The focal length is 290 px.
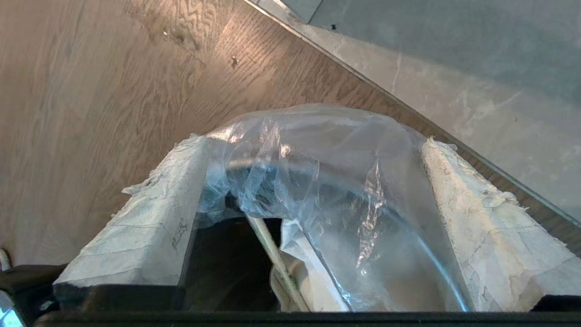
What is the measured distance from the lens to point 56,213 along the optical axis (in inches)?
31.83

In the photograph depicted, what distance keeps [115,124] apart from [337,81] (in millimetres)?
519

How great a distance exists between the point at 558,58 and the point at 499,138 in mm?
105

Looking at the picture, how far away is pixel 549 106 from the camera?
0.334 m

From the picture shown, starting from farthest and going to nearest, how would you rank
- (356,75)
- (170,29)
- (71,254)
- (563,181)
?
(71,254), (170,29), (356,75), (563,181)

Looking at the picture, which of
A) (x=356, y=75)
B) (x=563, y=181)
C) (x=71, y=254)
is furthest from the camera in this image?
(x=71, y=254)

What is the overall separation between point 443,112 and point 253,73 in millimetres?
302

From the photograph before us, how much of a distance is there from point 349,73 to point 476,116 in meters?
0.178

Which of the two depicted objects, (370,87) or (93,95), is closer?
(370,87)

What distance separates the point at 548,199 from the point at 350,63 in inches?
11.78

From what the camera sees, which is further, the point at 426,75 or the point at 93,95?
the point at 93,95

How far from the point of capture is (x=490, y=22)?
35.5cm

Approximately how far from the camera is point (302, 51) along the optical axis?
458 mm

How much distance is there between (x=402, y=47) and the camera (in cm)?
39.9

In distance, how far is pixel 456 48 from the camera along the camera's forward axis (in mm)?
372

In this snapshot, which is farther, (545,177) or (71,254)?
(71,254)

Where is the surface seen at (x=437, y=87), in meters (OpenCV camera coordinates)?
(0.192, -0.099, 0.384)

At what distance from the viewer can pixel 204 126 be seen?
550 millimetres

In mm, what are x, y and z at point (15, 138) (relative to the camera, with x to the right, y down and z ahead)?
(-816, -72, 856)

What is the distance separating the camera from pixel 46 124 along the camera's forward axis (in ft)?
2.562

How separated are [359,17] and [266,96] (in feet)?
0.604

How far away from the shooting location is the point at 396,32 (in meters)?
0.401

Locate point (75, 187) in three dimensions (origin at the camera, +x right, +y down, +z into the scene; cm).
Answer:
(-56.2, 6.4, 75.4)
